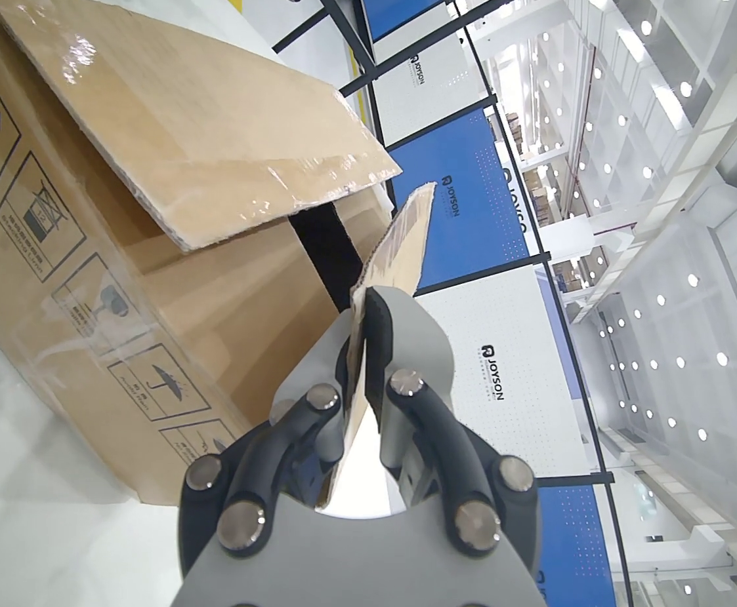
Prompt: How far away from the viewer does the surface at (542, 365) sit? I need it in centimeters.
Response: 213.1 cm

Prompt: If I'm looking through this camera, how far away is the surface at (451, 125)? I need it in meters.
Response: 2.724 m

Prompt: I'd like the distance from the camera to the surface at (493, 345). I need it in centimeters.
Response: 230.6 cm

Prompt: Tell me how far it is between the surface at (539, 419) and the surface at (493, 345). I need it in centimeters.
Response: 55.6 cm

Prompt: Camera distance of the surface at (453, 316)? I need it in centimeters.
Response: 248.3 cm

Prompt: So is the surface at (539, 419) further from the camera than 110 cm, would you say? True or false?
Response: True

